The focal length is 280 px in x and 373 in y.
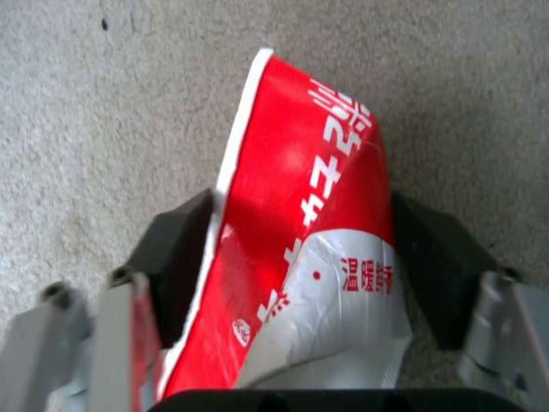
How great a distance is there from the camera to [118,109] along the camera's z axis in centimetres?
14.1

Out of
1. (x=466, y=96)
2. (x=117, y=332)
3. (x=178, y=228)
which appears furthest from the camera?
(x=466, y=96)

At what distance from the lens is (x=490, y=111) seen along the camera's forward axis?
0.411ft

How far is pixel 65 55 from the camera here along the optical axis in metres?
0.143

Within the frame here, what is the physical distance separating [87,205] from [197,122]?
2.58 inches

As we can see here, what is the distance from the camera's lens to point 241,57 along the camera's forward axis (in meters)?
0.137

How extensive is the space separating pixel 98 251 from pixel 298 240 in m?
0.104

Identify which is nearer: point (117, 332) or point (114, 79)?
point (117, 332)

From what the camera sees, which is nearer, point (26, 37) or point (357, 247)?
point (357, 247)

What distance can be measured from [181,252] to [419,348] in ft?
0.390

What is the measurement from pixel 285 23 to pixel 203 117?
0.053m

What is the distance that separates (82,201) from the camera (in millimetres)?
142

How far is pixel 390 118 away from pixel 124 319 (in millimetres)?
122

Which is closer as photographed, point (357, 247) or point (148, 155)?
point (357, 247)

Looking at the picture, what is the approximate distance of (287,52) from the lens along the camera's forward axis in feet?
0.444

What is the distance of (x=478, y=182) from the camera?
126 mm

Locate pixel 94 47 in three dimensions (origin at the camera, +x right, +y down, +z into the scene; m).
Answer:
(-0.093, -0.061, 0.142)

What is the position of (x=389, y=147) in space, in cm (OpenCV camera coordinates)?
(5.4, -2.1, 13.0)

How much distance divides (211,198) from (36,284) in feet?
0.358

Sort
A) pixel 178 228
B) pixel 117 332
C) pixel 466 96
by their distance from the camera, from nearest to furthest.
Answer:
pixel 117 332 → pixel 178 228 → pixel 466 96

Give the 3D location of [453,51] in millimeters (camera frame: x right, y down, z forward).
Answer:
(83, -54, 127)

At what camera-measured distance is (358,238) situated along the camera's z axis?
10.1 cm

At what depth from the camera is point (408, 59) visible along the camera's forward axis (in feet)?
0.422
